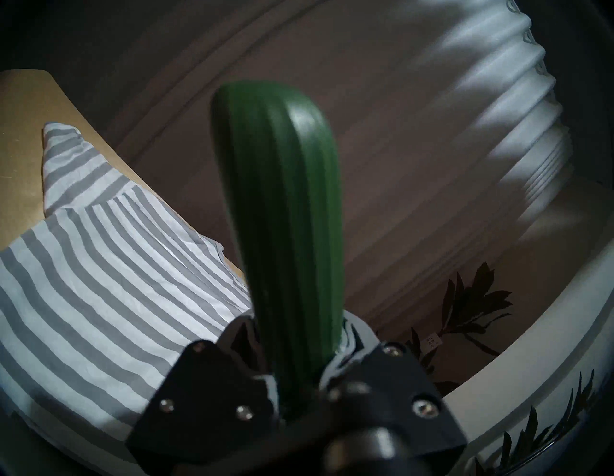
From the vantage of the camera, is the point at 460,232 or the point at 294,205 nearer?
the point at 294,205

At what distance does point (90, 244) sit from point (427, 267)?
4.939 feet

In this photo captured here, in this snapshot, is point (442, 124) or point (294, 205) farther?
point (442, 124)

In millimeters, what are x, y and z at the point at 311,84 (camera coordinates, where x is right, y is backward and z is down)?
(34, -887, -610)

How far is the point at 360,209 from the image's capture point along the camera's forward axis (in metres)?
1.140

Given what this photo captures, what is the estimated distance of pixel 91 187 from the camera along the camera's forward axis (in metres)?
0.250

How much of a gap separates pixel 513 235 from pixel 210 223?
1.916 meters

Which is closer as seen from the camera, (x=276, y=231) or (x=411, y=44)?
(x=276, y=231)

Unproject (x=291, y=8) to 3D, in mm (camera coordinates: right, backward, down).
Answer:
(-45, -733, -854)

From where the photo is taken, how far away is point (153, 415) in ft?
0.166

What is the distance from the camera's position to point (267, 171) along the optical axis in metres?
0.055

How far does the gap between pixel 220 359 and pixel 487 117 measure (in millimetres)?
1590

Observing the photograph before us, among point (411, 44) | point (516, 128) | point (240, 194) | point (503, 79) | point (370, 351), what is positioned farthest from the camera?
point (516, 128)

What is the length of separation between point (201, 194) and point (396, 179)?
0.901 m

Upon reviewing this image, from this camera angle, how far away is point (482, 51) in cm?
93.6

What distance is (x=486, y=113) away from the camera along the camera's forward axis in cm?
107.0

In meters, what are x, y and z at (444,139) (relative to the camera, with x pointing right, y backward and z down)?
(0.703, -1.081, -0.482)

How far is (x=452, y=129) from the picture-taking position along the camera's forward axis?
1.069m

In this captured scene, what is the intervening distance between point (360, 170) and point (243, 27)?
0.743m

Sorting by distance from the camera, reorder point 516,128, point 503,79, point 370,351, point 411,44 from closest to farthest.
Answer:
point 370,351, point 411,44, point 503,79, point 516,128

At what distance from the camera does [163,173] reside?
90.2 cm

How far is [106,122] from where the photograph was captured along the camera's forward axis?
0.770m

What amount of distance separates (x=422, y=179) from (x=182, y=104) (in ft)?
3.679
